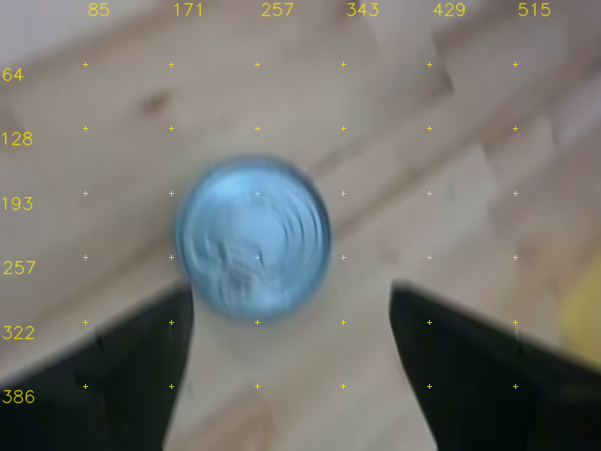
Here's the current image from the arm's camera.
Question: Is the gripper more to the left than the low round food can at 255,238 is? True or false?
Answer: false

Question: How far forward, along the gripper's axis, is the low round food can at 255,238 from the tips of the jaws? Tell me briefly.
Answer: 10.5 cm in the pointing direction.

